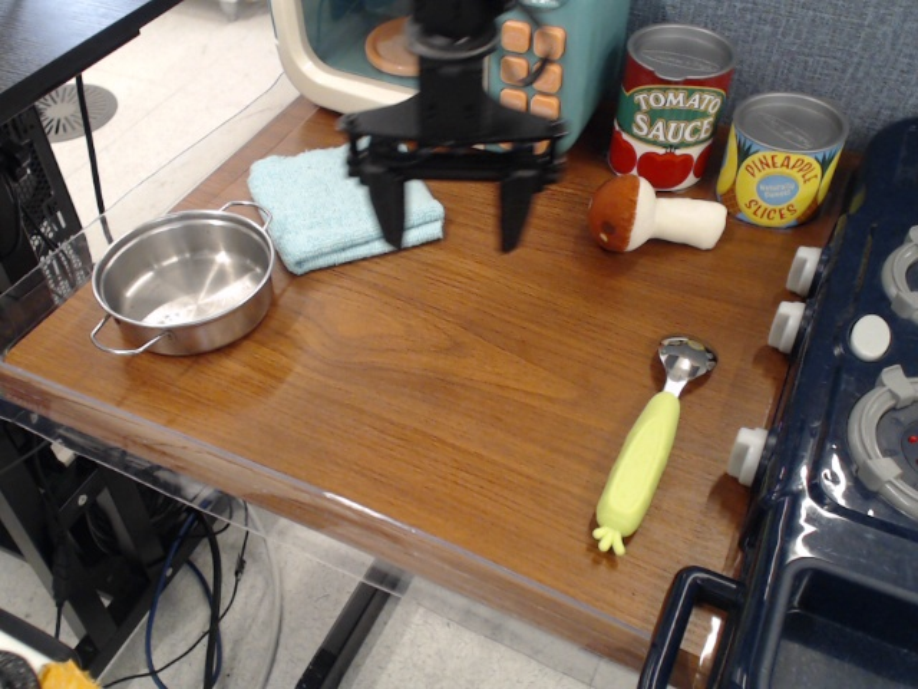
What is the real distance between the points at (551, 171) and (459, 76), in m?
0.067
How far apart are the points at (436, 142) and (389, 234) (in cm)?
5.9
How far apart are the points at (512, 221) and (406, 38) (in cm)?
10.1
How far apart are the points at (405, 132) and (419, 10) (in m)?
0.057
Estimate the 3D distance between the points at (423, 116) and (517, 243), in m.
0.082
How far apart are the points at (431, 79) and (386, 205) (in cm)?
7.0
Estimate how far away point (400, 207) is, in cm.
42.8
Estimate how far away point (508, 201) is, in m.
0.405
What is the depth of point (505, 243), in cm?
42.7
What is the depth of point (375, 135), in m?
0.390
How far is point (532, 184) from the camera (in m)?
0.397
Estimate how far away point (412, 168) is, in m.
0.406
